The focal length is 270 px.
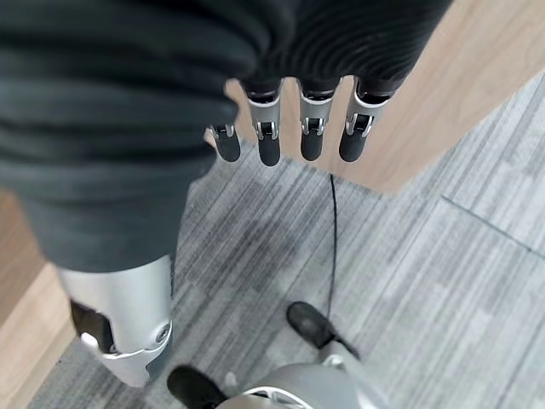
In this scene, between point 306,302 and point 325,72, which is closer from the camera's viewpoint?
point 325,72

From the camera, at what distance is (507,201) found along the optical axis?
613 mm

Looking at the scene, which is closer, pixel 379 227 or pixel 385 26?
pixel 385 26

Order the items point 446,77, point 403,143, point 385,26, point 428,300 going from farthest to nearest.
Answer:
1. point 428,300
2. point 403,143
3. point 446,77
4. point 385,26

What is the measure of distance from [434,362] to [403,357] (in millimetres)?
66

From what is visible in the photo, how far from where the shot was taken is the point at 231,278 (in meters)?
0.623

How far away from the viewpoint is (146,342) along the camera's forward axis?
0.078 metres

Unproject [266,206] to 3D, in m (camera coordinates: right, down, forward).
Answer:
(0.019, -0.024, 0.645)

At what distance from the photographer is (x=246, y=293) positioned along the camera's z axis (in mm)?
615

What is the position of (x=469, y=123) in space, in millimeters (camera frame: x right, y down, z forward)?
(247, -108, 315)

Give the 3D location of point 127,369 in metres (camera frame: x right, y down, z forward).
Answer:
(-0.041, 0.048, 0.085)

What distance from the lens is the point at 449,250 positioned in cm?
60.2

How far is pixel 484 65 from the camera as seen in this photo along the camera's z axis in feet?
0.798

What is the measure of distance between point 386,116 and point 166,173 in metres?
0.386

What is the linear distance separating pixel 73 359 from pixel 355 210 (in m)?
0.733

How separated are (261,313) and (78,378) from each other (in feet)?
1.447

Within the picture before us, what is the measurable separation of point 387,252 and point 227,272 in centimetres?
36.6

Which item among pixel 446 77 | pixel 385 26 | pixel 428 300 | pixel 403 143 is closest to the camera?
pixel 385 26

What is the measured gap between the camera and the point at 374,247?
61.2 cm

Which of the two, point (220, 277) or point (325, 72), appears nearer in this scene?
point (325, 72)

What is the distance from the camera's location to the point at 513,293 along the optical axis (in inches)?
22.82

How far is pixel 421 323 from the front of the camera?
1.907 feet

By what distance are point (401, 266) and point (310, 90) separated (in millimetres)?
593
